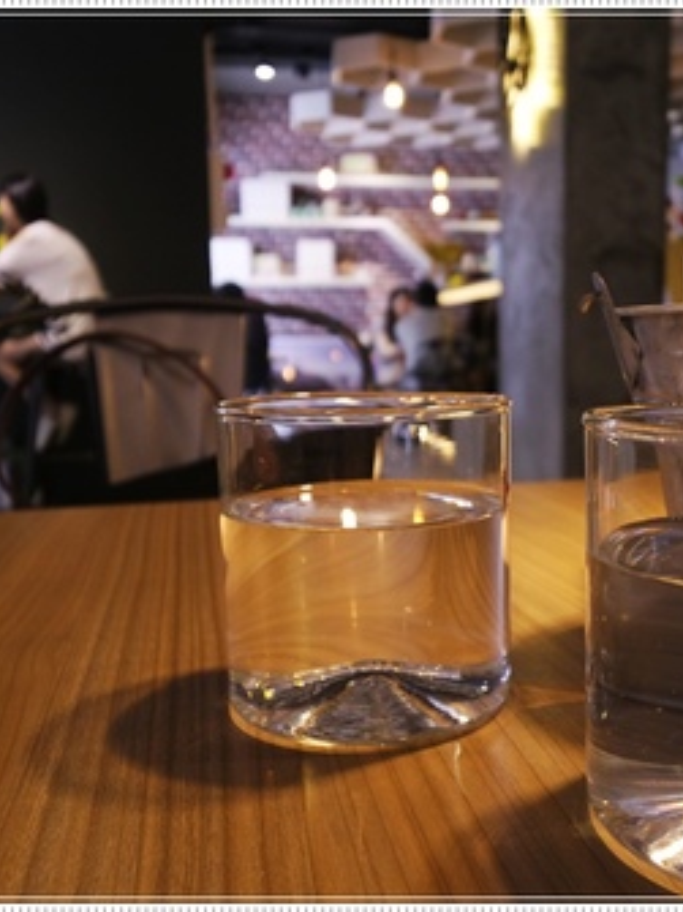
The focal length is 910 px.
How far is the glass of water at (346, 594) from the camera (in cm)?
26.6
